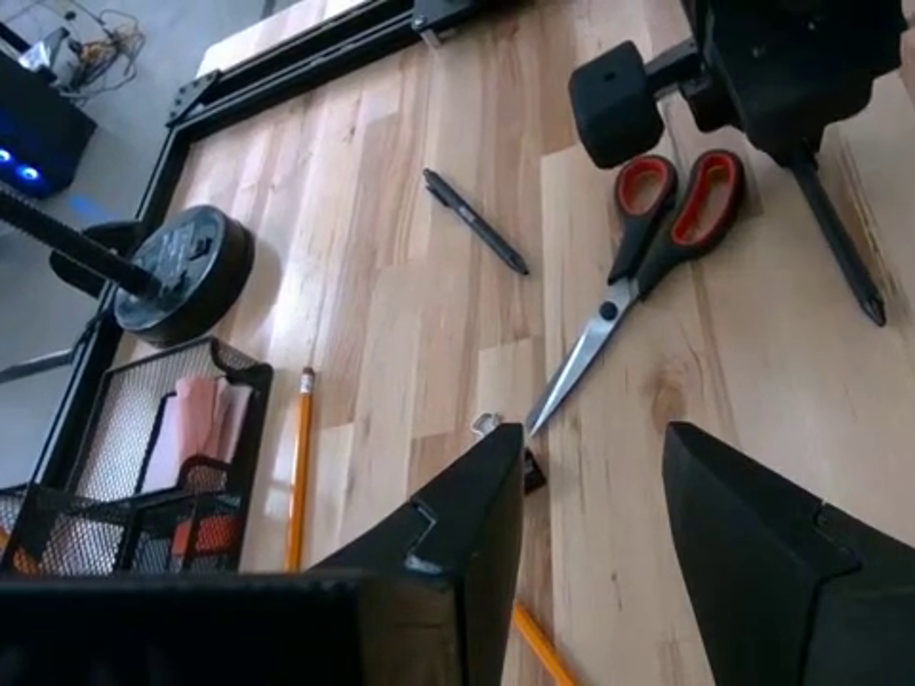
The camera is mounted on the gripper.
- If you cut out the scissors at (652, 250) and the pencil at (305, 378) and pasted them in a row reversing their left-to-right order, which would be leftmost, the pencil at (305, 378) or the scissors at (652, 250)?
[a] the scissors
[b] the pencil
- [a] the scissors
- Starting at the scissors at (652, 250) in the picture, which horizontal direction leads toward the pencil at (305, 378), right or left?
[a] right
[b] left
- [b] left
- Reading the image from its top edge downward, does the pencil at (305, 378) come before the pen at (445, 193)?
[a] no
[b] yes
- [a] no
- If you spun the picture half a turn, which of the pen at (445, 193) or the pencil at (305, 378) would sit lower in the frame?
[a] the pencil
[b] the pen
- [b] the pen
